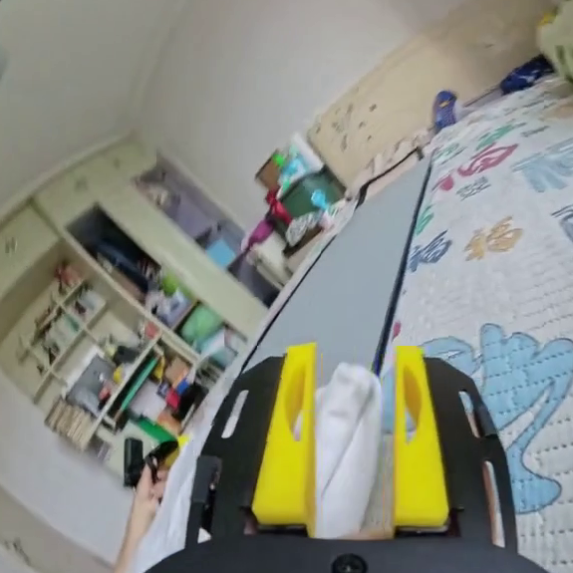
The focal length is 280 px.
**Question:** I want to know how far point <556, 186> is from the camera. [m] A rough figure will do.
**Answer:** 0.3 meters.

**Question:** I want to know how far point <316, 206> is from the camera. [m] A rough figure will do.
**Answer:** 2.7 meters.

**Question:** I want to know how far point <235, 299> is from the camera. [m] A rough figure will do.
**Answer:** 3.9 meters.

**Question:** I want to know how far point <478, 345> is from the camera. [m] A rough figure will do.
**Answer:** 0.2 meters.

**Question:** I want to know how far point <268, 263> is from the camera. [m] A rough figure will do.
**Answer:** 3.4 meters.

